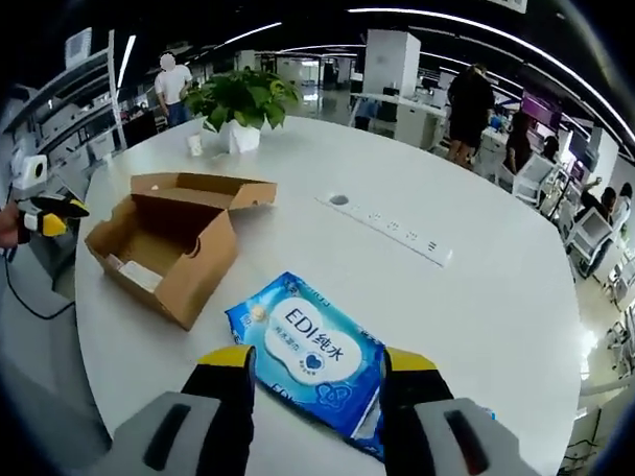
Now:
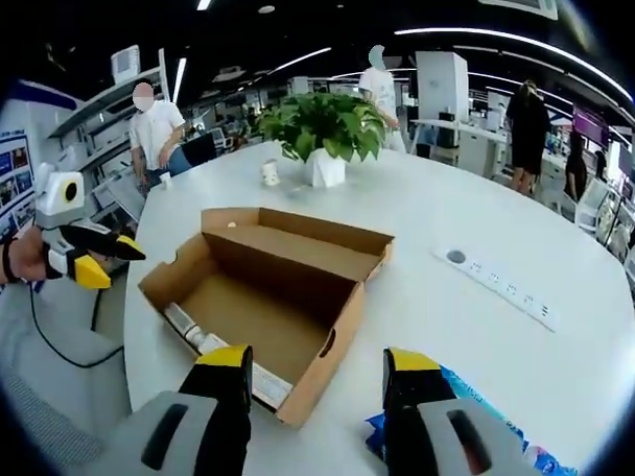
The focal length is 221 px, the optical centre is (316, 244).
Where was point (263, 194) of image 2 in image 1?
[188, 163]
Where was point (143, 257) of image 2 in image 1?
[88, 214]
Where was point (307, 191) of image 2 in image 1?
[225, 158]
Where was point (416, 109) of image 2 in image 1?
[360, 83]
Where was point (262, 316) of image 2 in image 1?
[172, 252]
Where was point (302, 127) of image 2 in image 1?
[217, 102]
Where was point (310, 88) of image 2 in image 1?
[257, 61]
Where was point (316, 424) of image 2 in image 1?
[200, 325]
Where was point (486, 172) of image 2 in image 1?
[424, 144]
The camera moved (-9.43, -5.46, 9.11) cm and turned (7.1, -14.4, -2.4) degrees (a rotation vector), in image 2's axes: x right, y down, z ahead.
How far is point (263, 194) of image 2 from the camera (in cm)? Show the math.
Match in image 1: (188, 163)
Lens distortion: too large to triangulate
Depth ≈ 67.8 cm
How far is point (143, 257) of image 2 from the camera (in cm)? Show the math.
Match in image 1: (88, 214)
Lens distortion: too large to triangulate
Depth ≈ 24.0 cm
